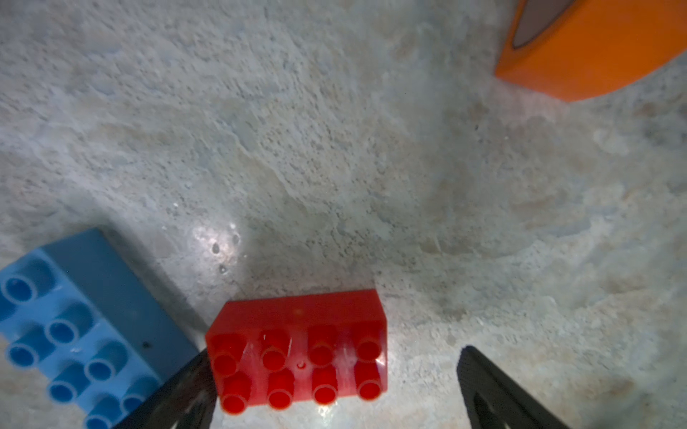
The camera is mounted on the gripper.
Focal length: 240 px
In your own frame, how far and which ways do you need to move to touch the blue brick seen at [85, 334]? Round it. left: 9 cm, up: 2 cm, back: 1 cm
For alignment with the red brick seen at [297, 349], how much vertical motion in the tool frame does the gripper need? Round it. up: 1 cm
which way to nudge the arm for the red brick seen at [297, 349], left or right left
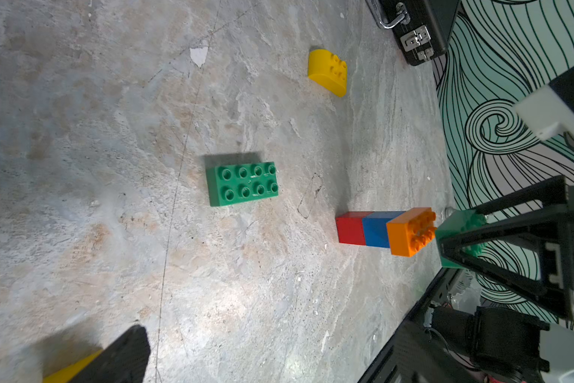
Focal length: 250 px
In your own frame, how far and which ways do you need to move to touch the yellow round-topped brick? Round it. right: 7 cm, up: 7 cm, forward: 27 cm
